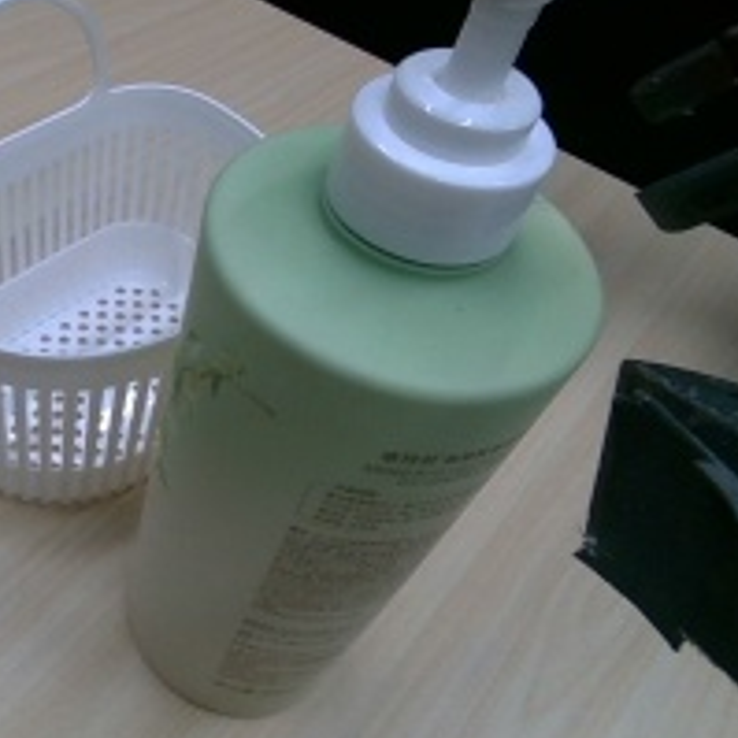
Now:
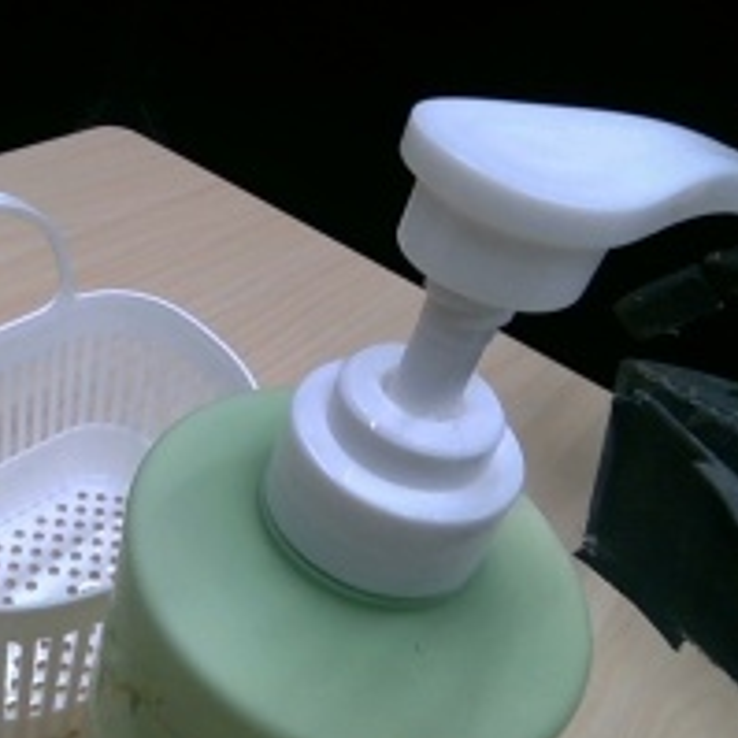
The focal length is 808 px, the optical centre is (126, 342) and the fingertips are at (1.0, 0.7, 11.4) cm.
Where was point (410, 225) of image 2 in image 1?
out of view
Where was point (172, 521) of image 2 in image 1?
[246, 224]
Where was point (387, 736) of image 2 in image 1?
[437, 370]
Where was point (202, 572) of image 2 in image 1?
[275, 261]
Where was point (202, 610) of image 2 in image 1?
[278, 288]
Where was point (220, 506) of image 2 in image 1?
[287, 210]
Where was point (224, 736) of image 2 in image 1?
[299, 387]
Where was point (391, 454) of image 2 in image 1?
[443, 135]
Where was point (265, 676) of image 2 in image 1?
[335, 333]
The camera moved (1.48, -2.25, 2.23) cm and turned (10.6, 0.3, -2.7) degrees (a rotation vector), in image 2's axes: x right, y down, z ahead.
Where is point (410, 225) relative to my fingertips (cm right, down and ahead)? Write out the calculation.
Match in image 1: out of view, so can't triangulate
Depth ~ 10.1 cm
Right of the camera = (x - centre x) * depth / focal length = (410 - 126) * 10.1 / 808 = 3.6 cm
Down from the camera = (y - centre y) * depth / focal length = (225 - 342) * 10.1 / 808 = -1.5 cm
From the fingertips = (right, down, depth) - fingertips = (3.6, -1.5, 10.1) - (1.0, 0.7, 11.4) = (2.6, -2.2, -1.3) cm
Between the fingers? no
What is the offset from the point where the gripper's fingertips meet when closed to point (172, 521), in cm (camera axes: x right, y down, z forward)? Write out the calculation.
Match in image 1: (246, 224)
Lens distortion: small
With the camera's turn undone = (246, 224) rotated by (-10.6, -0.3, 2.7) degrees = (242, 380)
Parallax in y = 380 - 521 = -141 px
Pixels from centre = 380 - 342 = 38 px
Depth = (focal length * move down - pixels from centre * move ahead) / parallax = (808 * (-2.25) - 38 * 2.23) / (-141) = (-1818 - 84.74) / (-141) = -1902.74 / (-141) = 13.5 cm
Right of the camera = (x - centre x) * depth / focal length = (172 - 126) * 13.5 / 808 = 0.8 cm
Down from the camera = (y - centre y) * depth / focal length = (521 - 342) * 13.5 / 808 = 3.0 cm
From the fingertips = (right, down, depth) - fingertips = (0.8, 3.0, 13.5) - (1.0, 0.7, 11.4) = (-0.2, 2.3, 2.1) cm
Between the fingers? no
